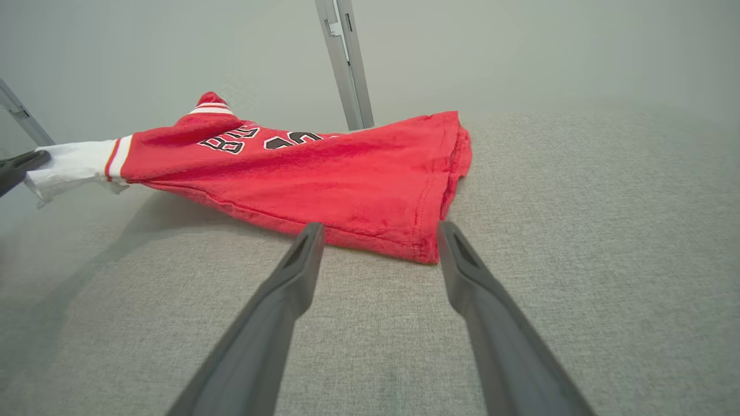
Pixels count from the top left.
I want to know how far the surface at (441, 298) is from the camera. Use centimetres.
18.3 cm
I want to know how far the surface at (345, 341) is from the camera. Use centimetres.
17.4 cm
I want to know how far the grey metal post at pixel (344, 63) is from the camera. Use centimetres.
67.0 cm
I want to know how far the surface at (148, 32) is from the camera. Use centimetres.
65.4 cm
I want to know how far the surface at (409, 381) is from the camera. Use centimetres.
15.2 cm
I want to know how far the surface at (631, 49) is from the camera. Use centimetres.
59.6 cm
Judge whether the surface at (132, 382) lies more than 10 cm away from the camera.
Yes
How far are the surface at (441, 298) and the surface at (345, 341) from each other (centimetres)?
6.6 cm
